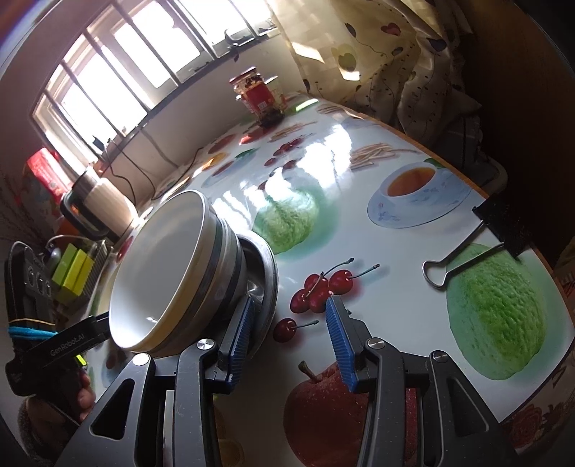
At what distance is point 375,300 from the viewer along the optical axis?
0.128m

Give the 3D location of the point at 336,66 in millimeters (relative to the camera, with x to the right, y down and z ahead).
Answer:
(117, -424, 392)

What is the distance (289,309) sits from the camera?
155 mm

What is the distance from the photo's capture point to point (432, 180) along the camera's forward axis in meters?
0.153

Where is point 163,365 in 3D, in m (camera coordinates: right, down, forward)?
(-0.048, 0.047, 0.067)

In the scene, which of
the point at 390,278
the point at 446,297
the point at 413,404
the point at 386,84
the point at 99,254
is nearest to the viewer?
the point at 413,404

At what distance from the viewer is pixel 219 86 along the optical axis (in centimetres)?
52.5

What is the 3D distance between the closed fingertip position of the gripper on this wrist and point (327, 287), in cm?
3.5

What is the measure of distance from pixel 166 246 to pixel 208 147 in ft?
1.784

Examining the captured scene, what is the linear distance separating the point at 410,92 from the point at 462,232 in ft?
1.379

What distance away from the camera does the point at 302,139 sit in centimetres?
30.6

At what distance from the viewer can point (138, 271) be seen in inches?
5.76

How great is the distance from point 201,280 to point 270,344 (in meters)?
0.081

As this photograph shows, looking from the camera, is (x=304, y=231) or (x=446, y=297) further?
(x=304, y=231)

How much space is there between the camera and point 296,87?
22.17 inches

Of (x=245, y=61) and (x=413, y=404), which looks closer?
(x=413, y=404)

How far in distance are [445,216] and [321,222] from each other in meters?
0.104

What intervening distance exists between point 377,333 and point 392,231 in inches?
2.94

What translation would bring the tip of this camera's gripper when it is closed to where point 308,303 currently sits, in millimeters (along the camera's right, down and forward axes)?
(14, 5, 21)

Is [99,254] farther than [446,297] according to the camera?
Yes

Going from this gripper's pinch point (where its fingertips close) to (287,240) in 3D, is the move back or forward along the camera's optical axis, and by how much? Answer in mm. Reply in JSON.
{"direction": "forward", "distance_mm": 67}

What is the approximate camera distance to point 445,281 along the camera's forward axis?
0.109 m

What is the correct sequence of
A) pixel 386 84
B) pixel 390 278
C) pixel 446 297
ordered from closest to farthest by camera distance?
pixel 446 297
pixel 390 278
pixel 386 84

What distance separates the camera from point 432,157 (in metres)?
0.168

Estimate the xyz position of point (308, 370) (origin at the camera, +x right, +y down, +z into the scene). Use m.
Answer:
(0.014, 0.078, 0.121)

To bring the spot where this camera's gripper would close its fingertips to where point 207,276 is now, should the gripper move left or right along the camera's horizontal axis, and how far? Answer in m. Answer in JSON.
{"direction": "left", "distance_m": 0.036}

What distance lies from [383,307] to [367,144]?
0.185 m
